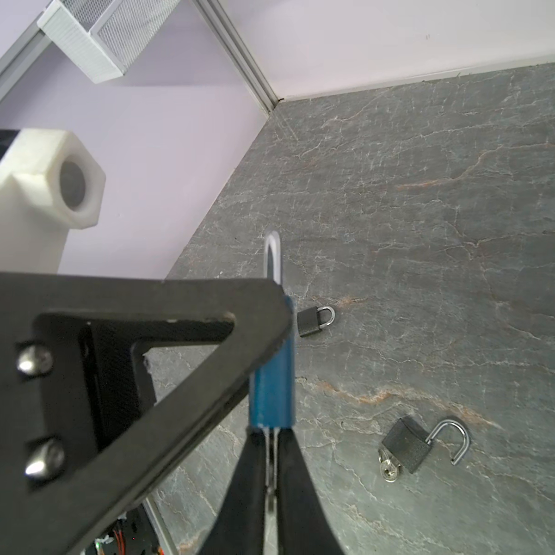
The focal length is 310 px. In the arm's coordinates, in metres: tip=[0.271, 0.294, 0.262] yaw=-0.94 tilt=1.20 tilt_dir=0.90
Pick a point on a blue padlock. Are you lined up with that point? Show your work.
Blue padlock: pixel (273, 379)
Where the gripper would land if it went straight down: (266, 445)
Offset right in the picture: about 0.012 m
Offset up in the picture: about 0.012 m
Picture right, in the arm's axes = (cos(yaw), sin(yaw)) = (cos(-0.94), sin(-0.94)) = (0.590, -0.808)
Picture up, in the arm's axes = (-sin(yaw), cos(yaw)) = (0.808, 0.590)
Move = offset right * picture right + offset up * picture up = 0.012 * (0.590, -0.808) + 0.012 * (0.808, 0.590) = (0.017, -0.003) m
New position = tip + move = (0.271, 0.294) + (0.017, -0.003) = (0.288, 0.291) m
Distance to move = sqrt(0.017^2 + (-0.003)^2) = 0.017 m
Lined up (within 0.02 m)? 0.017 < 0.02, so yes
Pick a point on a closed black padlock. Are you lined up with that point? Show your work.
Closed black padlock: pixel (313, 321)
Where the gripper would land if it went straight down: (266, 445)
Offset right in the picture: about -0.091 m (measured in the arm's xy plane; from this camera angle, the point appears right of the landing spot)
Offset up in the picture: about 0.170 m
Picture right, in the arm's axes = (cos(yaw), sin(yaw)) = (cos(-0.94), sin(-0.94)) = (0.590, -0.808)
Picture up, in the arm's axes = (-sin(yaw), cos(yaw)) = (0.808, 0.590)
Move = offset right * picture right + offset up * picture up = -0.091 * (0.590, -0.808) + 0.170 * (0.808, 0.590) = (0.084, 0.174) m
New position = tip + move = (0.271, 0.294) + (0.084, 0.174) = (0.355, 0.468) m
Distance to move = sqrt(0.084^2 + 0.174^2) = 0.193 m
Lined up (within 0.02 m)? 0.193 >= 0.02, so no
